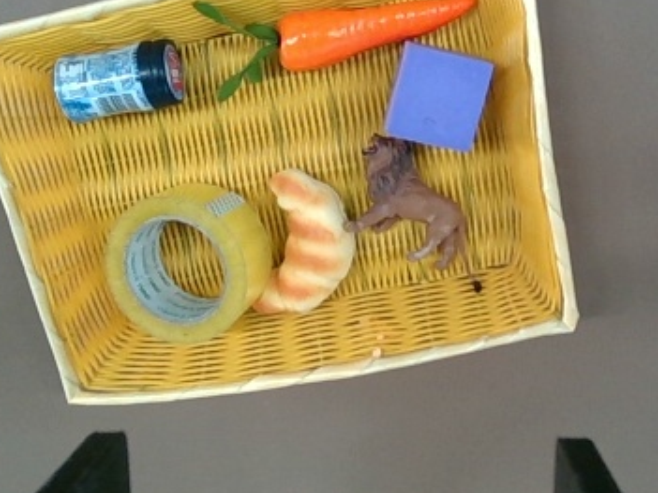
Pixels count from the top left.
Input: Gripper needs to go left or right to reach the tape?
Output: Left
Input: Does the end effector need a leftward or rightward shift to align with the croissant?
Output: Left
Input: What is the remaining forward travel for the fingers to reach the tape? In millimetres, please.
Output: 368 millimetres
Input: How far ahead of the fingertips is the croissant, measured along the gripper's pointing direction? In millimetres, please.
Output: 373 millimetres
